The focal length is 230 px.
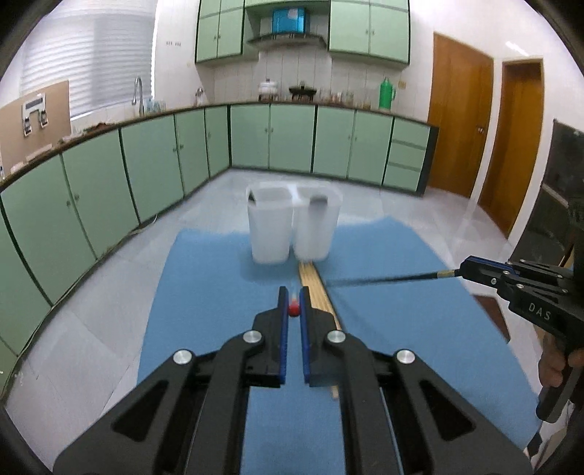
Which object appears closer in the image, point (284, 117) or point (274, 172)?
point (284, 117)

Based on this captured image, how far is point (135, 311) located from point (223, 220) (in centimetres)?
85.7

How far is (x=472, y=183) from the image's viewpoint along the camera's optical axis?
219.1 centimetres

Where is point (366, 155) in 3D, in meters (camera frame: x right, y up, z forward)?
(0.697, 0.804, 1.970)

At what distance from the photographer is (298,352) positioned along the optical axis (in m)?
0.257

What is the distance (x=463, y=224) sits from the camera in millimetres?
1659

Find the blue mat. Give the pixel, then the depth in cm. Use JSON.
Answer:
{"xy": [219, 292], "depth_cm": 33.3}

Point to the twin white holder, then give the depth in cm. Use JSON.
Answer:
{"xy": [294, 226], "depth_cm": 36.7}

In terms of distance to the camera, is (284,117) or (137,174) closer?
(137,174)

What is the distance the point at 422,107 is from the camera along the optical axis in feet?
6.342

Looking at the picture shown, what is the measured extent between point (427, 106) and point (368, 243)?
2.519 m

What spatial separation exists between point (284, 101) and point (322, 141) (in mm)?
563

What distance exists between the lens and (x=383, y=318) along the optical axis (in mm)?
301

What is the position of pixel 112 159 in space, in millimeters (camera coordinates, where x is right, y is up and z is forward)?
(-1072, 471, 944)

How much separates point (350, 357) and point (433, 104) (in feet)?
9.445

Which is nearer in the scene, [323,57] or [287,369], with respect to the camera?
[287,369]

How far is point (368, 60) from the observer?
1.641 meters

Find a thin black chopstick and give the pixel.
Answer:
[386, 280]

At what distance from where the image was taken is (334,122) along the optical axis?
1.874 metres

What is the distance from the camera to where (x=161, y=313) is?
0.286 meters
